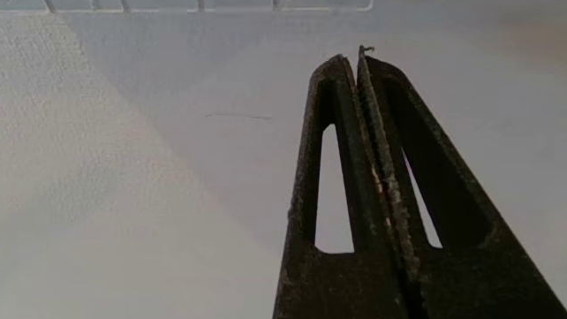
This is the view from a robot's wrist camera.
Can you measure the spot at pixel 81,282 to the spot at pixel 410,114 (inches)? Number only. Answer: 10.0
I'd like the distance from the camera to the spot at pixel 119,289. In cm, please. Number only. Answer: 32.4
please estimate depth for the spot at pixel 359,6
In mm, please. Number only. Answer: 118
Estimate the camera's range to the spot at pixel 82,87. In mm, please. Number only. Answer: 175
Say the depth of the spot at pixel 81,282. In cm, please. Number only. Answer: 31.4
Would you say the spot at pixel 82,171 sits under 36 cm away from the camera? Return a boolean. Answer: True
